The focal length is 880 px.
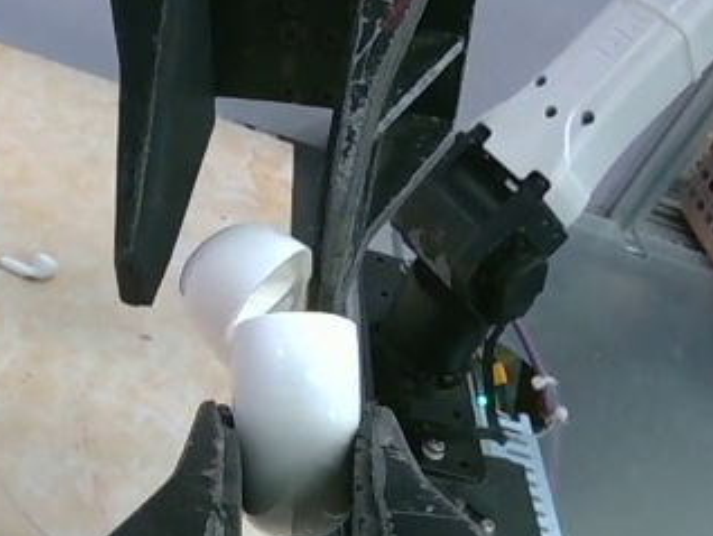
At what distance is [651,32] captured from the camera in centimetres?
46.3

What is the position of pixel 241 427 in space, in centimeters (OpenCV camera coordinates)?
(-1.7, 2.4, 13.0)

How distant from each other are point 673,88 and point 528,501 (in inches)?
9.55

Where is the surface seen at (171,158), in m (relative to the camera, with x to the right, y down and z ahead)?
(-0.036, -0.021, 0.170)

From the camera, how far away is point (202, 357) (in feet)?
1.65

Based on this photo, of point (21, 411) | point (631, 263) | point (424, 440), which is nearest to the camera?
point (21, 411)

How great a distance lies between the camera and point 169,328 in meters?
0.51

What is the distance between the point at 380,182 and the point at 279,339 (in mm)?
75

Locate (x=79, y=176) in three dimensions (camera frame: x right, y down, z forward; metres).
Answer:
(-0.188, -0.062, 0.587)

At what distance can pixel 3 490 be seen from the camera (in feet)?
1.25

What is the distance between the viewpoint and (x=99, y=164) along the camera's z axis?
0.61 m

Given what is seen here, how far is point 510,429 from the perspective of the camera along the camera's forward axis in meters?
0.56

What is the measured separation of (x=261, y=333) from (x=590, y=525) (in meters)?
0.45

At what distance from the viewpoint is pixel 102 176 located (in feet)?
1.96

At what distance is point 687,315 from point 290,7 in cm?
67.6

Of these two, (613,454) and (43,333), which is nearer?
(43,333)

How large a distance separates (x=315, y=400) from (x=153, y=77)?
0.07 meters

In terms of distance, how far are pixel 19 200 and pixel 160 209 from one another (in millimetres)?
417

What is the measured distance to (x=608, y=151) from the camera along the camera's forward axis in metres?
0.47

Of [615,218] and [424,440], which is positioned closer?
[424,440]

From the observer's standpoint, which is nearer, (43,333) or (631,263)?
(43,333)

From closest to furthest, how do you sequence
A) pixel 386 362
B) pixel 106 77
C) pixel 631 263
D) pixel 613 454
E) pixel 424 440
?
1. pixel 424 440
2. pixel 386 362
3. pixel 613 454
4. pixel 106 77
5. pixel 631 263

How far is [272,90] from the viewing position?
8.36 inches
